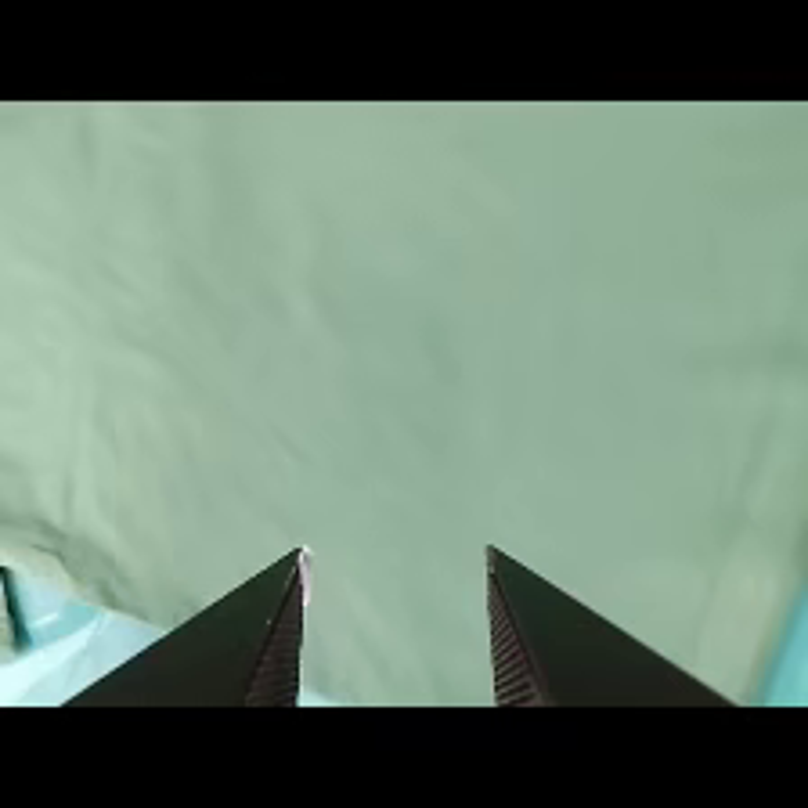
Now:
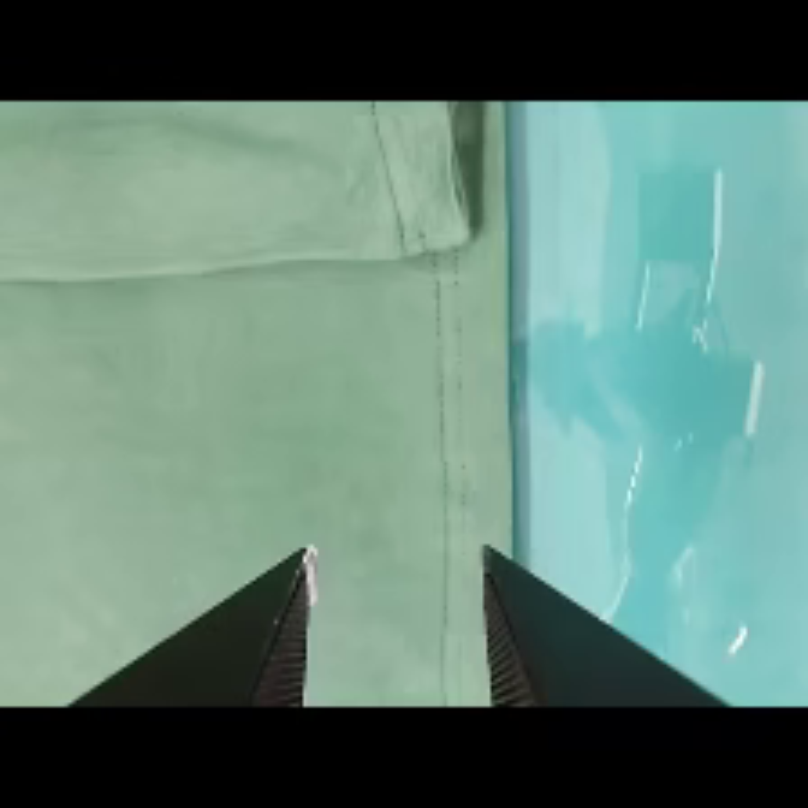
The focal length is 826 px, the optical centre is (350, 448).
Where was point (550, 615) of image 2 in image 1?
on the gripper
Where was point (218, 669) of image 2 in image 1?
on the gripper
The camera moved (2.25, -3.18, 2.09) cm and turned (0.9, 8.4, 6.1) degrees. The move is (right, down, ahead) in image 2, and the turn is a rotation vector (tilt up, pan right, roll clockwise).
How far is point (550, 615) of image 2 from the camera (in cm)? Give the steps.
Same point in image 1: it moves with the camera, so can't triangulate
Depth by eye ~ 12.9 cm
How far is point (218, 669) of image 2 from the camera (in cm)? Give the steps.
Same point in image 1: it moves with the camera, so can't triangulate
Depth by eye ~ 11.4 cm
